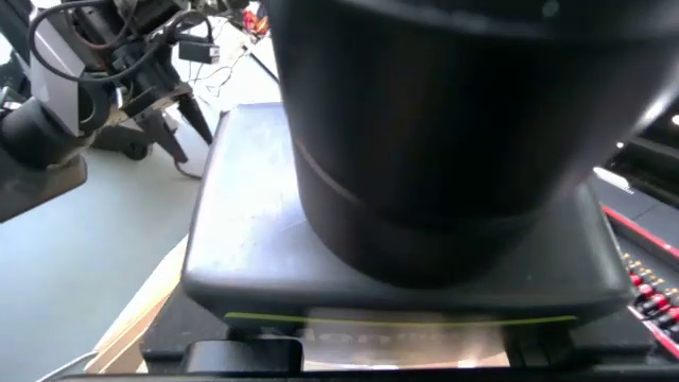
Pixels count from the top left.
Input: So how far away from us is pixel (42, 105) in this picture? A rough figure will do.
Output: About 0.41 m.
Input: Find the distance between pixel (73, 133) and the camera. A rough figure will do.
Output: About 0.42 m.
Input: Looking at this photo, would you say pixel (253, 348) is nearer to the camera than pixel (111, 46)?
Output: Yes.
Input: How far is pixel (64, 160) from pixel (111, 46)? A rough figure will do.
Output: About 0.22 m.
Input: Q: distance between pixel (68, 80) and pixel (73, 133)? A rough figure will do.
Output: About 0.08 m.
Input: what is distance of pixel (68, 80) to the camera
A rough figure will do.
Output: About 0.38 m.
